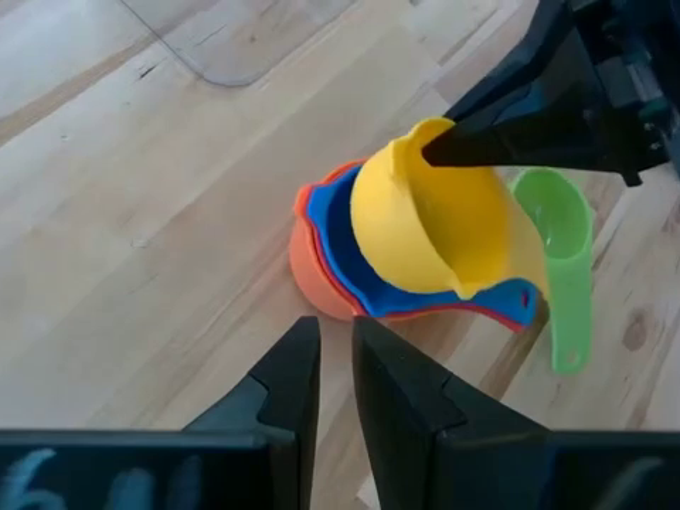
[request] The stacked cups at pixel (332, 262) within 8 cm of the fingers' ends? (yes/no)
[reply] No.
